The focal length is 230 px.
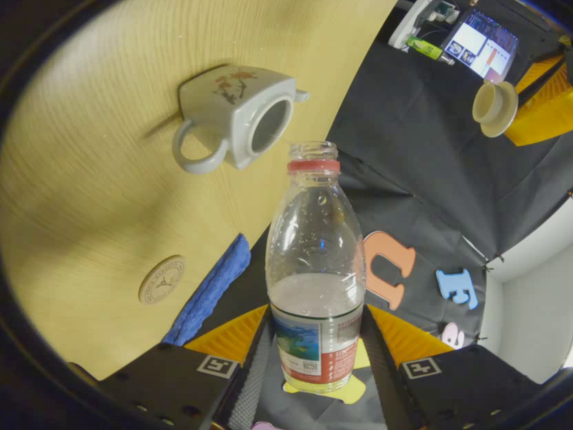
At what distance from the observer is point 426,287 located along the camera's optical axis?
0.84 meters

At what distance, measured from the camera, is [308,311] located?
0.10 metres

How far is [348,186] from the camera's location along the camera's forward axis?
3.256 feet

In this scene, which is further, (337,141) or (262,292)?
(337,141)

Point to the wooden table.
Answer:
[106, 220]

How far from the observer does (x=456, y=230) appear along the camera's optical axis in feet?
3.76

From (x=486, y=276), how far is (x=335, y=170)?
1.79 metres

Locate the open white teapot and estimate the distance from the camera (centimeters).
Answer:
[237, 120], 13.6 centimeters

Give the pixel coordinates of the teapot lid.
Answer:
[491, 106]

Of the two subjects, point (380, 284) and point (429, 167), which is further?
point (429, 167)

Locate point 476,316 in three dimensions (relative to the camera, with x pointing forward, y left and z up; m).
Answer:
(0.832, -1.131, -0.741)

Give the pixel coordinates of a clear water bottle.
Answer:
(315, 254)

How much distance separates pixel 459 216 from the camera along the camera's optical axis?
41.23 inches

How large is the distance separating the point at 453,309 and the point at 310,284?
1236mm

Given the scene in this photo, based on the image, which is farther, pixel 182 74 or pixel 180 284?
pixel 180 284

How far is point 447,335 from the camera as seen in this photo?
718mm

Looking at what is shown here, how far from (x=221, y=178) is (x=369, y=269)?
0.71m

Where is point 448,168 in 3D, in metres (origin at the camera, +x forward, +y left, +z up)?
(0.887, -0.819, 0.275)

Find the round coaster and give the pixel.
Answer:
[162, 280]

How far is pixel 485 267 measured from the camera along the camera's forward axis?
3.658ft

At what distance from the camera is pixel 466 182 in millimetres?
886

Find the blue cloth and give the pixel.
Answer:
(210,289)

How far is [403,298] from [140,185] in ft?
3.20
